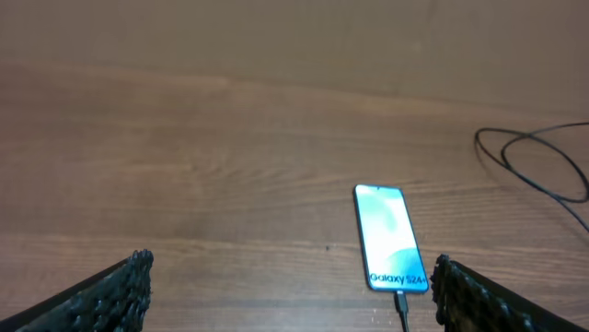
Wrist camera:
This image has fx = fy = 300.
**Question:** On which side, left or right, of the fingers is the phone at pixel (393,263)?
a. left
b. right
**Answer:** b

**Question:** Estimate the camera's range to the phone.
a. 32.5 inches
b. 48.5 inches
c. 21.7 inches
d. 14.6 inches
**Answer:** d

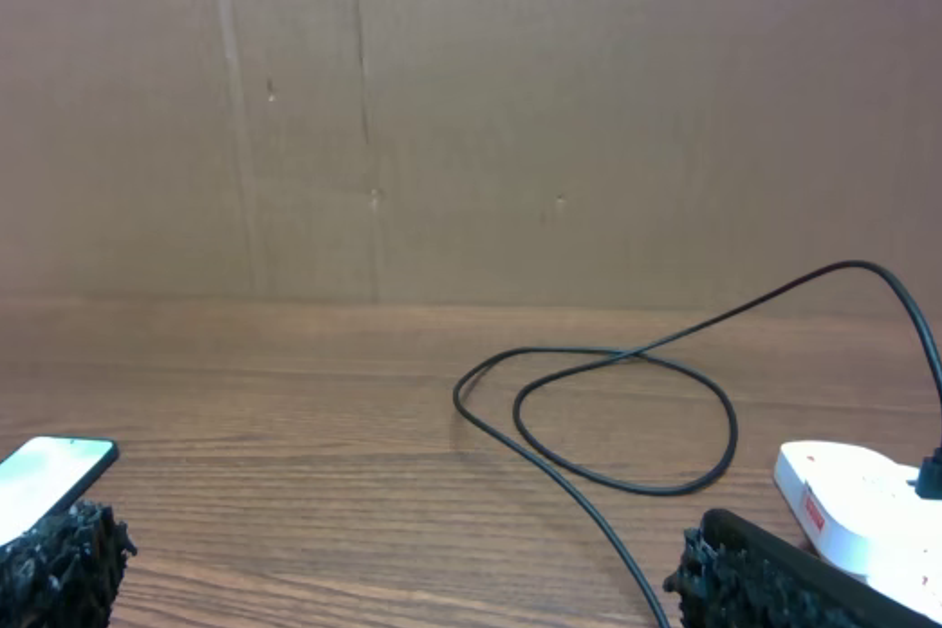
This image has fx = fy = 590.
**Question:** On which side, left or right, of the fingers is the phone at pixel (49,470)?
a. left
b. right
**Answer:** a

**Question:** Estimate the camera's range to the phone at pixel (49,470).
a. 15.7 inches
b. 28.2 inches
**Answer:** a

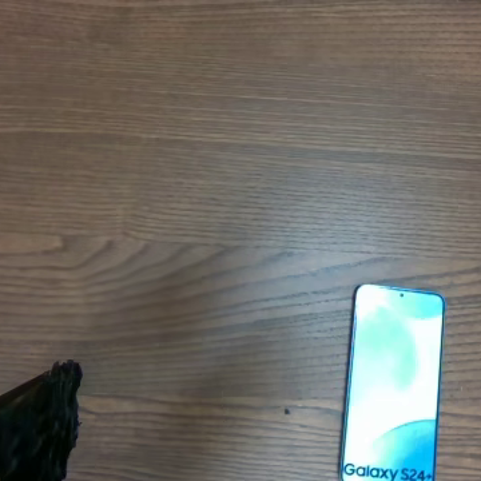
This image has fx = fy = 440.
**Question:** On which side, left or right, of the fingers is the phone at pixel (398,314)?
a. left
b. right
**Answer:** b

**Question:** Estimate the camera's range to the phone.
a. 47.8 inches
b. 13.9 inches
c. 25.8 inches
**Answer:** b

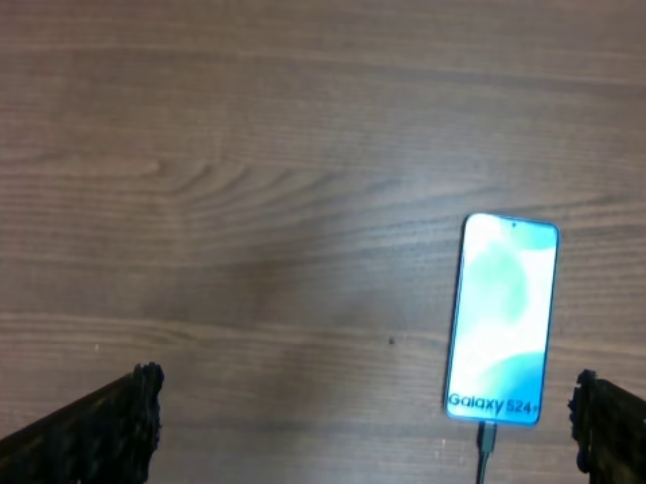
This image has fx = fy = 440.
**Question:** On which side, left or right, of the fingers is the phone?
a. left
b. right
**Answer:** b

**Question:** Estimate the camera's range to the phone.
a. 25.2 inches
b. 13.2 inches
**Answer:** b

